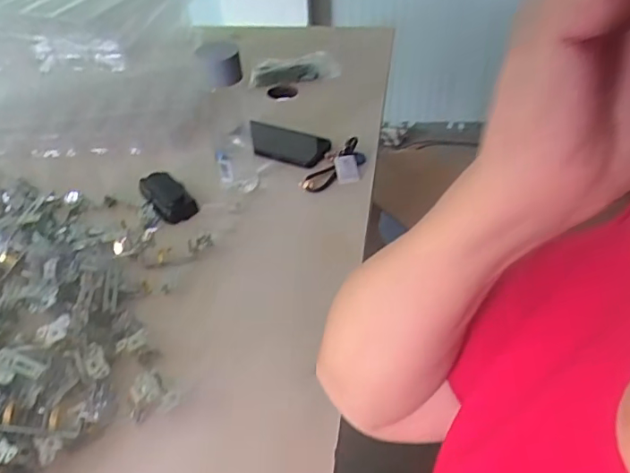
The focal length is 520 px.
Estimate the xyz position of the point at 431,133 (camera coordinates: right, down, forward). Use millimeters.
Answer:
(548, -485, 2462)

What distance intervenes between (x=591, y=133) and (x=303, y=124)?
3.149 ft

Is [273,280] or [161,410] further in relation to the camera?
[273,280]

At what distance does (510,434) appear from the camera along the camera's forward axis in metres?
0.27

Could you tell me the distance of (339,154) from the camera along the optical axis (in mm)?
813

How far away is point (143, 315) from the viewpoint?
0.58m

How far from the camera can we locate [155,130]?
86.1 centimetres

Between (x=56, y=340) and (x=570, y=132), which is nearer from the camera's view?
(x=570, y=132)

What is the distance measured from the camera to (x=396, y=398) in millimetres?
322

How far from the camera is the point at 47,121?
0.88m

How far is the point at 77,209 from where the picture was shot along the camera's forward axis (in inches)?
29.10

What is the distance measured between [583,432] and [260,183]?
0.60 meters

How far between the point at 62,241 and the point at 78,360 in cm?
20.2

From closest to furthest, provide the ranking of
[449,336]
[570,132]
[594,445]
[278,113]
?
[570,132] → [594,445] → [449,336] → [278,113]

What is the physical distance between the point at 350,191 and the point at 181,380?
0.37 metres

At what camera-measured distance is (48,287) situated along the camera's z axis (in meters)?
0.60

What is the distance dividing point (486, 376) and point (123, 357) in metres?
0.38

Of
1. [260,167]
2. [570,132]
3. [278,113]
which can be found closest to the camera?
[570,132]

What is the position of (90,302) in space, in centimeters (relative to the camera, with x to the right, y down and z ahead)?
(-24.8, 7.3, 58.1)

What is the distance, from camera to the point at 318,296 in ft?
2.06

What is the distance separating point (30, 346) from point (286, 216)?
345 millimetres

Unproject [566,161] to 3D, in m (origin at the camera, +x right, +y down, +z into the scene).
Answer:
(0.087, -0.026, 0.182)
